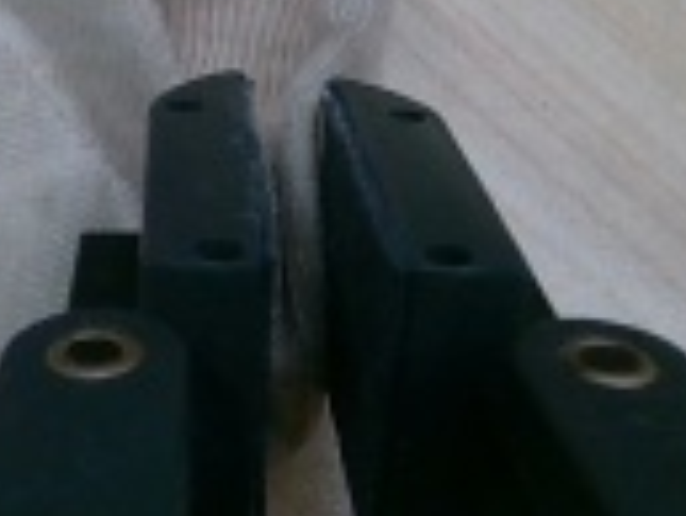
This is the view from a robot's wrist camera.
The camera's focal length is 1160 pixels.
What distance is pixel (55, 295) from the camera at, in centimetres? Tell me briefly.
Roughly 9.6 cm.
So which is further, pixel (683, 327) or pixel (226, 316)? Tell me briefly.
Pixel (683, 327) is the more distant one.
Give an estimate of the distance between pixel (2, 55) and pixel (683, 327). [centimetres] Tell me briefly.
Somewhere around 7.5 cm.
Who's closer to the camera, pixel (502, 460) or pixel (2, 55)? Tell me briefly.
It looks like pixel (502, 460) is nearer.
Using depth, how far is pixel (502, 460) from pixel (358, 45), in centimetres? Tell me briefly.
5.3 cm
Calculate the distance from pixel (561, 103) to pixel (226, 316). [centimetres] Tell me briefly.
Around 6.9 cm.
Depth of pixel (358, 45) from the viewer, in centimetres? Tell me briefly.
Close to 11.4 cm.
